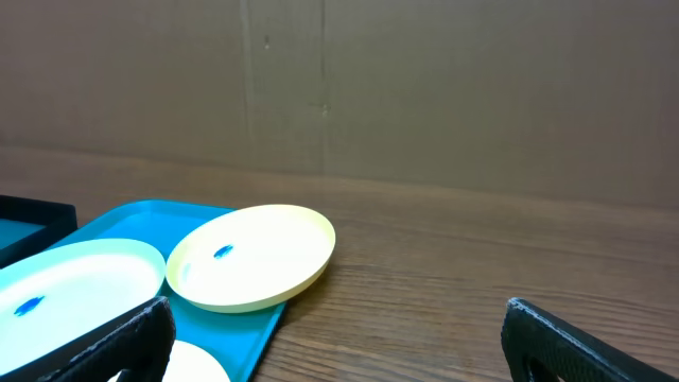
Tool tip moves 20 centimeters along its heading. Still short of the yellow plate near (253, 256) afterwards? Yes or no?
Yes
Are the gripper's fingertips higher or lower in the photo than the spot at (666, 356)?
Higher
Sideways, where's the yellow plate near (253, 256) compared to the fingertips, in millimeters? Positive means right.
-100
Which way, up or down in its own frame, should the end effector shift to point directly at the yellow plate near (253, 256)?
down
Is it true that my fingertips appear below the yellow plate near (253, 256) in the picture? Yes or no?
Yes
